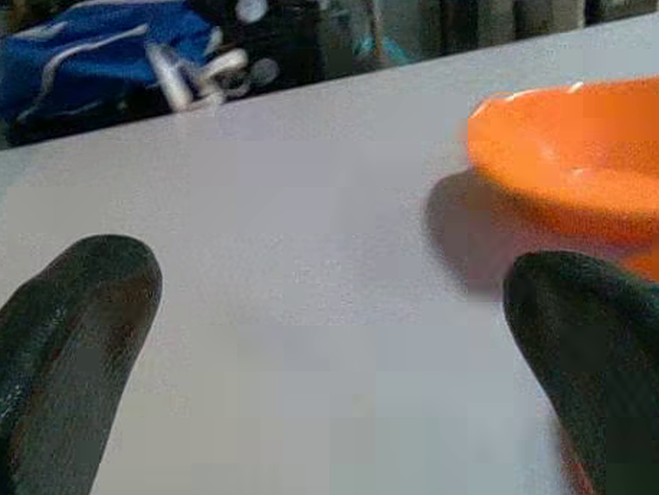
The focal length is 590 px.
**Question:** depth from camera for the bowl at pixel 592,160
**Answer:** I'd estimate 0.419 m.

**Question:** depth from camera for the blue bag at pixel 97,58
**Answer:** I'd estimate 0.712 m.

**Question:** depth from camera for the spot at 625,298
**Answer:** I'd estimate 0.079 m.

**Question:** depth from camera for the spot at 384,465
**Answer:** I'd estimate 0.253 m.

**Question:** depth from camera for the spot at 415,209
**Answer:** I'd estimate 0.419 m.

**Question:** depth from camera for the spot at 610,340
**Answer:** I'd estimate 0.079 m.

